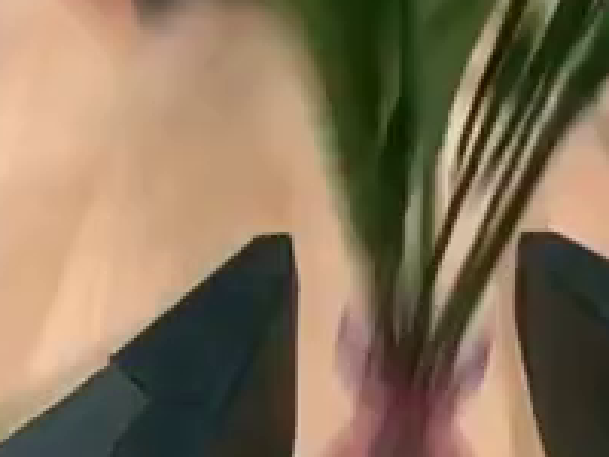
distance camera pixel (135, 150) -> 49.9 cm from the camera.
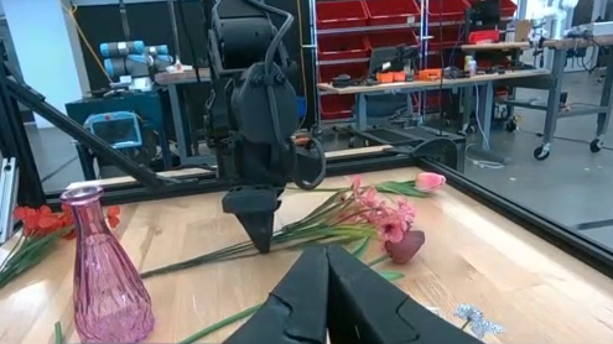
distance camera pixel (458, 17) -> 406.8 cm from the camera.
